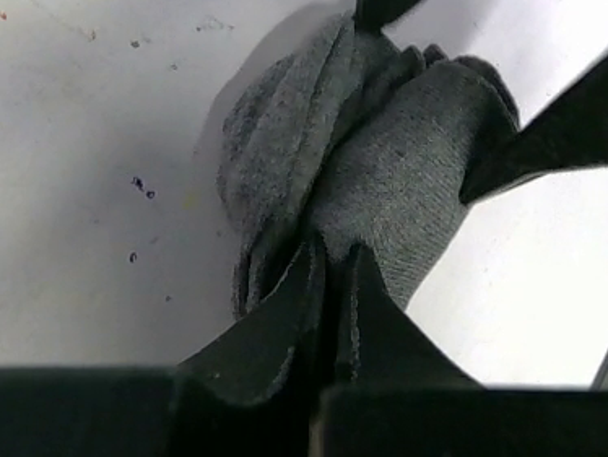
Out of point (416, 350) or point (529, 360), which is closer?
point (416, 350)

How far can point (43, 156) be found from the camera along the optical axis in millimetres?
140

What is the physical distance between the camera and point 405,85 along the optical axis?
0.156 m

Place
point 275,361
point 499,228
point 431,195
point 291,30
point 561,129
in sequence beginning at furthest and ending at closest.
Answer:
point 499,228 → point 291,30 → point 431,195 → point 561,129 → point 275,361

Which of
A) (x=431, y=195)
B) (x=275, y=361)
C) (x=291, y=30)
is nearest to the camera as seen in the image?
(x=275, y=361)

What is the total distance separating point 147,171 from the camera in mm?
151

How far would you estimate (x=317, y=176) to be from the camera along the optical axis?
0.149 metres

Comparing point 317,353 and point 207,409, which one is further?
point 317,353

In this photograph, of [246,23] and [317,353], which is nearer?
[317,353]

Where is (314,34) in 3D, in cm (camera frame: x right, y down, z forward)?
(0.3, -5.3, 17.2)

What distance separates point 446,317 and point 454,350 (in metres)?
0.011

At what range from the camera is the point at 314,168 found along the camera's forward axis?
0.146m

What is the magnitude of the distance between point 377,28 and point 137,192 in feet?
0.250

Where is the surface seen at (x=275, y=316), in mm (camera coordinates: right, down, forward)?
(-4, 13, 100)

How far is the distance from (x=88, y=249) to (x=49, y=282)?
10 mm

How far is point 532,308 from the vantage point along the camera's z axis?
22.5 cm

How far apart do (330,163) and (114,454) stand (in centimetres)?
12.0

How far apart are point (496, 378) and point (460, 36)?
116mm

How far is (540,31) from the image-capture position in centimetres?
22.1

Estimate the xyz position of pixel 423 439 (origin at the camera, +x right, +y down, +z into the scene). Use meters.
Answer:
(0.006, 0.010, 0.031)

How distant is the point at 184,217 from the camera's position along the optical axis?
0.514 ft

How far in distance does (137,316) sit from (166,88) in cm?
5.3

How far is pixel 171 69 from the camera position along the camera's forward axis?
15.3cm
